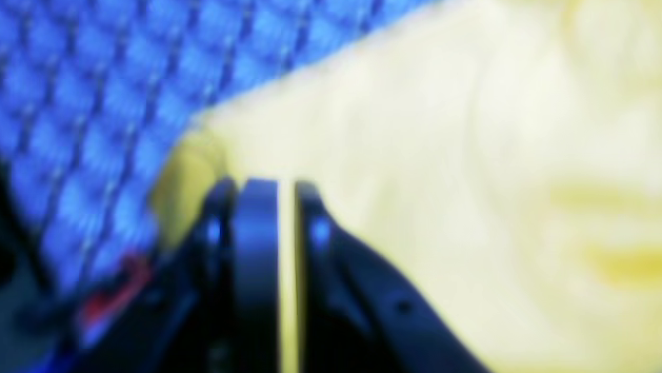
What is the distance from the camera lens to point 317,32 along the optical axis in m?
0.277

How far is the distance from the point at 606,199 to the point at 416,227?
0.230 feet

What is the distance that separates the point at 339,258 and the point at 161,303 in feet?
0.098

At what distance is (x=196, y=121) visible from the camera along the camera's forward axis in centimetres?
26.1

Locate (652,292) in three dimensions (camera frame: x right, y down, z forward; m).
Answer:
(0.117, 0.040, 0.218)

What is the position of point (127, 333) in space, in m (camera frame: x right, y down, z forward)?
(-0.028, 0.020, 0.075)

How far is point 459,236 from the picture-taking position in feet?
0.699

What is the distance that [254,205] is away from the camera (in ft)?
0.321

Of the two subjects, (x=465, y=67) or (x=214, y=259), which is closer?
(x=214, y=259)

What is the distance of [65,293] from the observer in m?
0.221

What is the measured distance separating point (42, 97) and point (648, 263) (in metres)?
0.266

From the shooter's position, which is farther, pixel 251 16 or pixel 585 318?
pixel 251 16

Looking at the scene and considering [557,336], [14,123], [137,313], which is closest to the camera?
[137,313]

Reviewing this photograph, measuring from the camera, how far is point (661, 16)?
0.260m

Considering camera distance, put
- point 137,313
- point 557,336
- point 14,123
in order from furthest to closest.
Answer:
point 14,123
point 557,336
point 137,313

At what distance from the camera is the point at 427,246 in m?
0.211

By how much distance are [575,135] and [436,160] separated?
54 mm

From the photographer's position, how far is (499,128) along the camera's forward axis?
0.232 meters

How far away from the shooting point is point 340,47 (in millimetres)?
274

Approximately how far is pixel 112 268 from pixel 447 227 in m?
0.137

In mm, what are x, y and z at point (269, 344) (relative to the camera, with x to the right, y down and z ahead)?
(-10, 26, 93)

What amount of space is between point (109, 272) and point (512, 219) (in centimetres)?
15.8
